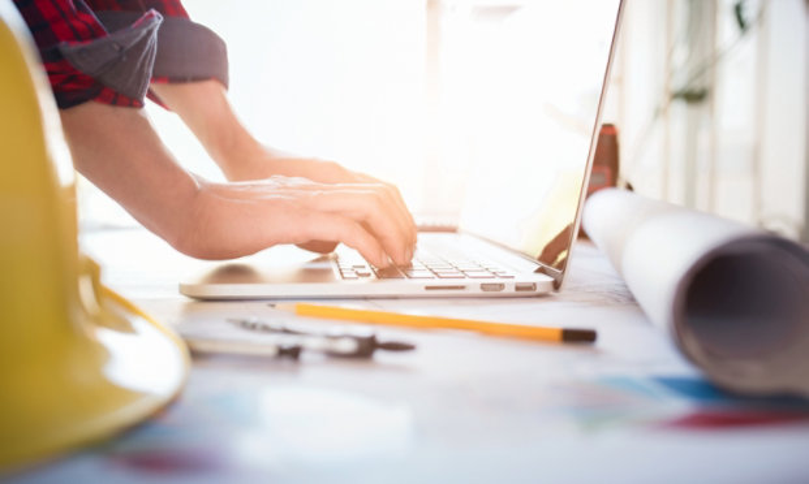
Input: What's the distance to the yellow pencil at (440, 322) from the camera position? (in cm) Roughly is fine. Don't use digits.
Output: thirty-eight centimetres
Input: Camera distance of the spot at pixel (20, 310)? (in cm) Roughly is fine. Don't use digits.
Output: twenty-eight centimetres
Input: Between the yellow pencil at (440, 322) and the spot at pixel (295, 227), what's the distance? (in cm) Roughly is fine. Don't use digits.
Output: fourteen centimetres
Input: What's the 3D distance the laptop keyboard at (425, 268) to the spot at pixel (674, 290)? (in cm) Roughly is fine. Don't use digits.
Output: twenty-one centimetres
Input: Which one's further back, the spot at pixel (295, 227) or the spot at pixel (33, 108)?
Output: the spot at pixel (295, 227)
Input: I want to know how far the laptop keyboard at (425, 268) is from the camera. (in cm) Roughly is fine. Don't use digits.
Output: fifty-one centimetres
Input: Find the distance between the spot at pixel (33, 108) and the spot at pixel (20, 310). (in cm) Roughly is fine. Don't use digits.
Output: seven centimetres
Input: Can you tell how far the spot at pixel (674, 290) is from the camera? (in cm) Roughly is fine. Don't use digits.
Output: thirty-two centimetres
